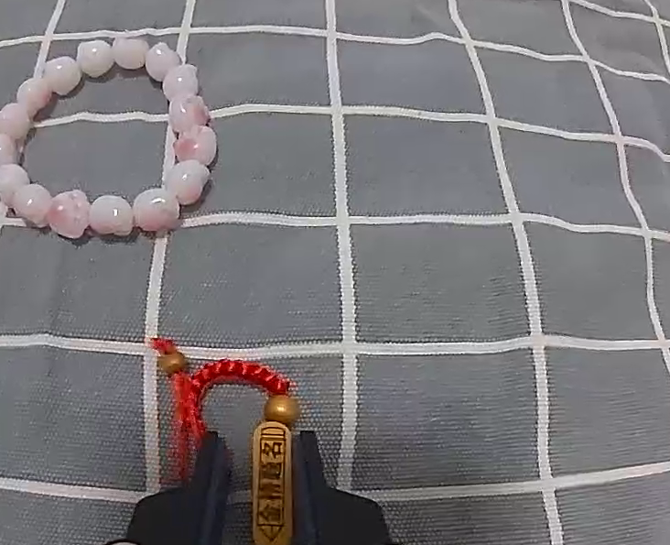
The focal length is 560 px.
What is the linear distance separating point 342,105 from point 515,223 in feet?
0.201

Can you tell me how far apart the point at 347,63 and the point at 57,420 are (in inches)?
5.31

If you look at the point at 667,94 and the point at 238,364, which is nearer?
the point at 238,364

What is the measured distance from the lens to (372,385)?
131 mm

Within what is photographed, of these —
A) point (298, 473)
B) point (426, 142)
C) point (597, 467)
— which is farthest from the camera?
point (426, 142)

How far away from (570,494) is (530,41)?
0.153 m

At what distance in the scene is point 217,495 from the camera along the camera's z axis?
91mm

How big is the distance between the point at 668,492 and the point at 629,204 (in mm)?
89

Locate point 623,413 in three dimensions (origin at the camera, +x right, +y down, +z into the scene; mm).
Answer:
(79, 36, 134)

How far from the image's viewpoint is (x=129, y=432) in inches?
4.69

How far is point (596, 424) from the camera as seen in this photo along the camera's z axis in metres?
0.132

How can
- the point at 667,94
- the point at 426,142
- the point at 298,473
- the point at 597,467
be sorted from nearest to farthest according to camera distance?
1. the point at 298,473
2. the point at 597,467
3. the point at 426,142
4. the point at 667,94

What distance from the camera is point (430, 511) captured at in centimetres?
11.8

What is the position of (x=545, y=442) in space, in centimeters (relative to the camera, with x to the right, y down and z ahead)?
(5.3, 4.1, 12.8)

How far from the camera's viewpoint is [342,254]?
14.5cm

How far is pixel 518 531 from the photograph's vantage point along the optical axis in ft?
0.383

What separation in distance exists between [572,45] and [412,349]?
0.459 feet

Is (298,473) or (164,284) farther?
(164,284)

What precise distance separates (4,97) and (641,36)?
0.245 metres

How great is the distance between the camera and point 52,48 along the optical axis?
16.3 centimetres

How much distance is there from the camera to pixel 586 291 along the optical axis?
149 mm

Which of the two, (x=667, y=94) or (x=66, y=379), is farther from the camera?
(x=667, y=94)

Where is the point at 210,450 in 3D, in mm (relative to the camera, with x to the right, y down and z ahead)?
(-23, 34, 102)
